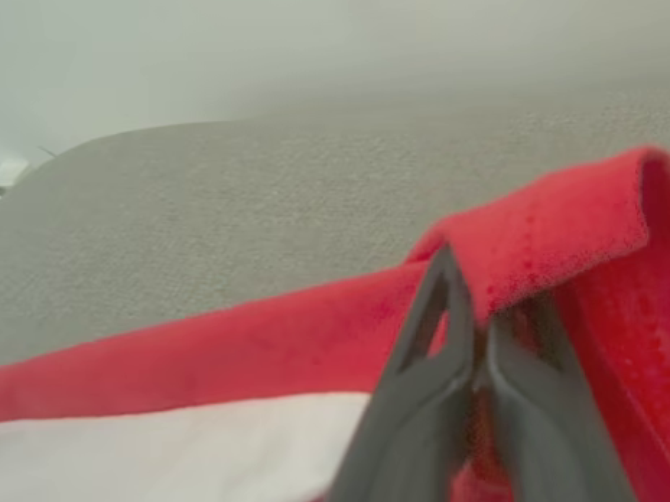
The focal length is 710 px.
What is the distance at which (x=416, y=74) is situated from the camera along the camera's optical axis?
1.594 ft

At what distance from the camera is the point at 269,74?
1.881 feet

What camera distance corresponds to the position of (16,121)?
0.898 m

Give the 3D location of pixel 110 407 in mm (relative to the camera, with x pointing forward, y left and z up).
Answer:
(219, 60, -43)

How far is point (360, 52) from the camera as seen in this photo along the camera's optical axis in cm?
49.6

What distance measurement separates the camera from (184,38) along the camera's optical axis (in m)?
0.590

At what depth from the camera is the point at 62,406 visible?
8.96 inches

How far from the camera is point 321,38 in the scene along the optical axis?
504 mm

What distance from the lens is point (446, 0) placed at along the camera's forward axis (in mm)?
414

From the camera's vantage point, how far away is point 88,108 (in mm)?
779
